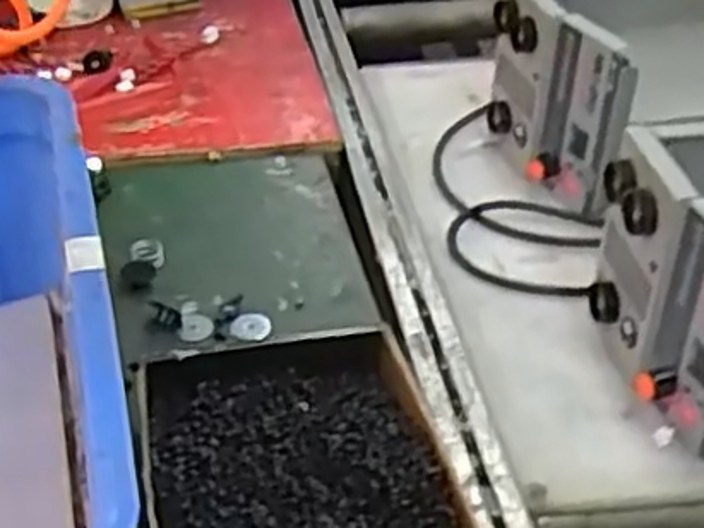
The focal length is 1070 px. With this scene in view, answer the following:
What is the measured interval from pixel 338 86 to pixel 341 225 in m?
0.263

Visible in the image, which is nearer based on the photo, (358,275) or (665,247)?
(665,247)

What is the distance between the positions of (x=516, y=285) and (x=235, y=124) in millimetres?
314

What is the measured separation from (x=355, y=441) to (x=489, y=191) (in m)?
0.377

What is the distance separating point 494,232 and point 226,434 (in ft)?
1.145

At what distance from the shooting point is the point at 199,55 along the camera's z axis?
111.7 cm

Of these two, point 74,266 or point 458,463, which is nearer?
point 74,266

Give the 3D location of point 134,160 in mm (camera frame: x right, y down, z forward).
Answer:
(-199, -94, 959)

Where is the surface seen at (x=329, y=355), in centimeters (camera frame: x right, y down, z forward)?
(-1.6, 6.0, 70.1)

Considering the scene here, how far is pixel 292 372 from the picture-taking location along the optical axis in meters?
0.692

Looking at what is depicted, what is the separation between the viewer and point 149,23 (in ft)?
3.854

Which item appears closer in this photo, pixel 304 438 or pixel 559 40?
pixel 304 438

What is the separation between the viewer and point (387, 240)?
0.899m

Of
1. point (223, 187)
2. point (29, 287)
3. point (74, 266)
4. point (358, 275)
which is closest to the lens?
point (74, 266)

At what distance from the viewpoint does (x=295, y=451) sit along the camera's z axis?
63.4 cm

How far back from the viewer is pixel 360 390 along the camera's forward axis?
682 millimetres

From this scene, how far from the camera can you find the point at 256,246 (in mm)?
849

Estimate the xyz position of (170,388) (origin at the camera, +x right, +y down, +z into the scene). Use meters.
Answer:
(-0.116, 0.079, 0.673)

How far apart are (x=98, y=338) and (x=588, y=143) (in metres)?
0.526

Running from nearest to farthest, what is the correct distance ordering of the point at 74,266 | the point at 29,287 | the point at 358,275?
the point at 74,266, the point at 29,287, the point at 358,275

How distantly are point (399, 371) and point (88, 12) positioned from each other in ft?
2.243

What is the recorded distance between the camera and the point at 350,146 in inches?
39.96

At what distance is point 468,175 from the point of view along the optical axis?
984 millimetres
